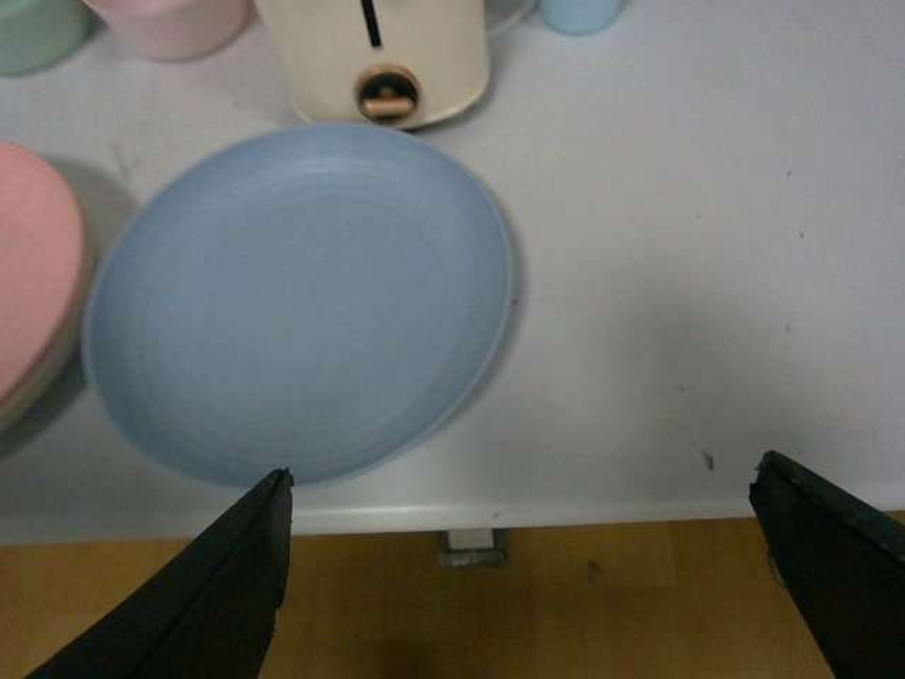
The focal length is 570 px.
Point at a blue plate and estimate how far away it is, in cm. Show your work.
Pixel: (299, 297)
Edge pixels: (110, 417), (491, 198)
Span in pixels = sqrt((491 - 110)**2 + (417 - 198)**2) = 439 px
True span ~ 22.9 cm
Depth = focal length * true span / span in pixels = 570 * 22.9 / 439 = 29.7 cm
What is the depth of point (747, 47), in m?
0.416
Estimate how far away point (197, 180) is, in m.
0.346
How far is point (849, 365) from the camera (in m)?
0.286
